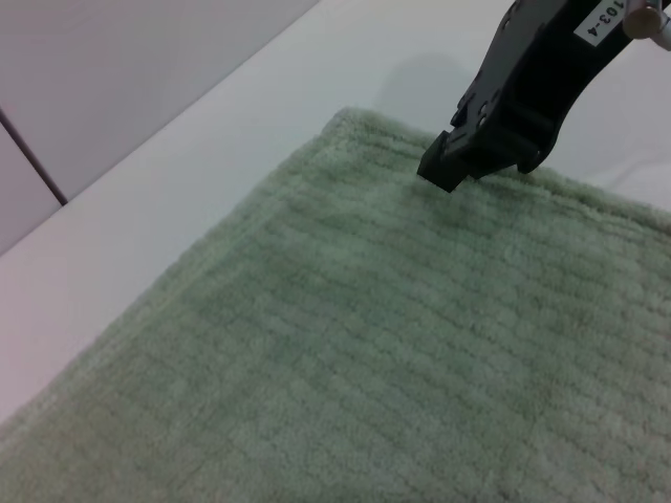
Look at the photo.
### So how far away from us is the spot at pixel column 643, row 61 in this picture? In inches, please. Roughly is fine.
14in

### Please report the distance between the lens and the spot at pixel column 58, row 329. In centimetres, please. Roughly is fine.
31cm

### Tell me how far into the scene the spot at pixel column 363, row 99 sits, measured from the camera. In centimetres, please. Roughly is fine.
38cm

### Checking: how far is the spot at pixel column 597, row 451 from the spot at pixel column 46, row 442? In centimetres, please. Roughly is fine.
21cm

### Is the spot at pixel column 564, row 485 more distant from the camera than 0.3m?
nope

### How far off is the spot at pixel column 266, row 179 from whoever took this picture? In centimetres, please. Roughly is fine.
34cm

